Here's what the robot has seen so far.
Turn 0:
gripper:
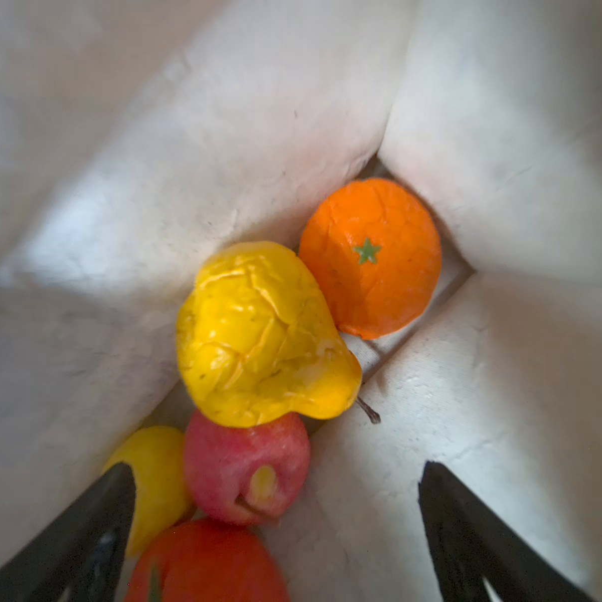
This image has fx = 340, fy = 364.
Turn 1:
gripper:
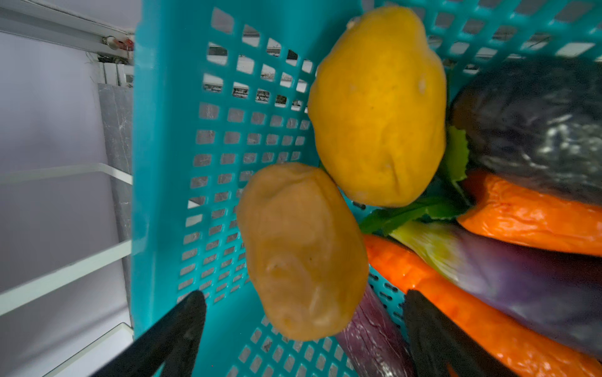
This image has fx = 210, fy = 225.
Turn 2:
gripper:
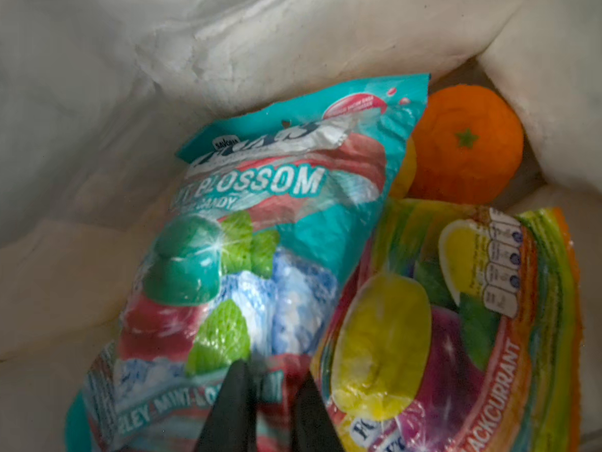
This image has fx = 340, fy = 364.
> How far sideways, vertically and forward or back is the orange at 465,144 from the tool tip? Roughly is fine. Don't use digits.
one hundred six millimetres right, twenty-four millimetres up, one hundred seven millimetres forward
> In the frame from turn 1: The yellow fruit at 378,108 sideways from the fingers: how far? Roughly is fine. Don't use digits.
twenty-nine millimetres right
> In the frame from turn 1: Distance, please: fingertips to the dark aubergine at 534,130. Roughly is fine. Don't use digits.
one hundred four millimetres
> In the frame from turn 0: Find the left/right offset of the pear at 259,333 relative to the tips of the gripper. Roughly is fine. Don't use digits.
four millimetres left
